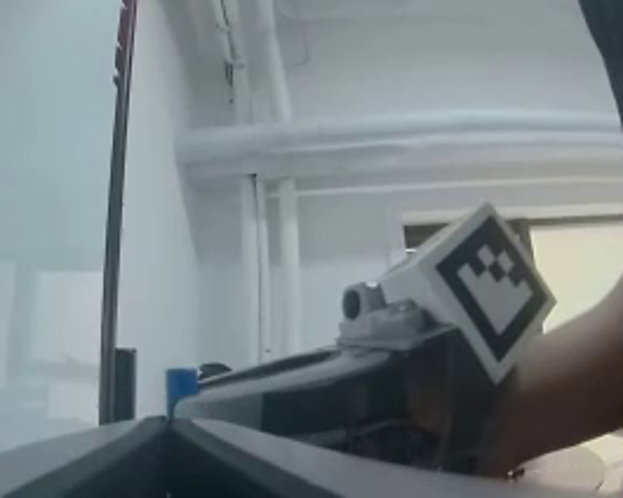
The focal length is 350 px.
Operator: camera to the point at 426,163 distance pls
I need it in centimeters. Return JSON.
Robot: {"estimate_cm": 203.3}
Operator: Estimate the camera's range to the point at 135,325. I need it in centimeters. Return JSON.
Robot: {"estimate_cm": 108.9}
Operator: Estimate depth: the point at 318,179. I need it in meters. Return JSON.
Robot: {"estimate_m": 2.241}
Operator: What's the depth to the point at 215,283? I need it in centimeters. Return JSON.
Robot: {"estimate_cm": 202.5}
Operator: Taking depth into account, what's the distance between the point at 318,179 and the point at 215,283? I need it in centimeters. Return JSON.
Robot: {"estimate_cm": 89.4}
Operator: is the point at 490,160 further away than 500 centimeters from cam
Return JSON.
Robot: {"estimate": false}
